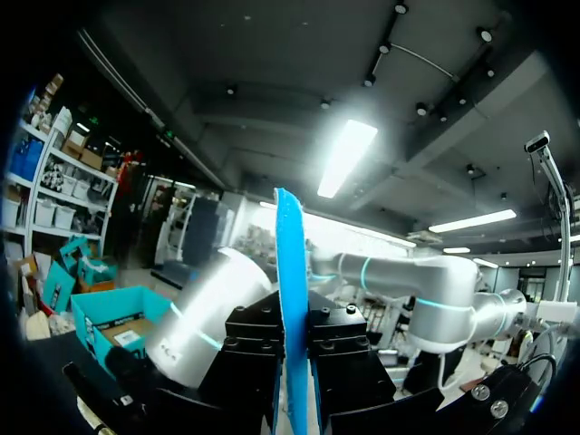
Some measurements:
### How far does the camera sit from the spot at pixel (318,100)? No need to be exact. Reply in plain English.
The depth is 2.3 meters.

### How far does the camera sit from the spot at pixel (450,162)? No need to be exact. Reply in plain English.
The depth is 2.4 meters.

### How far does the camera sit from the spot at pixel (334,64)? No need to be exact. Reply in plain English.
The depth is 1.6 meters.

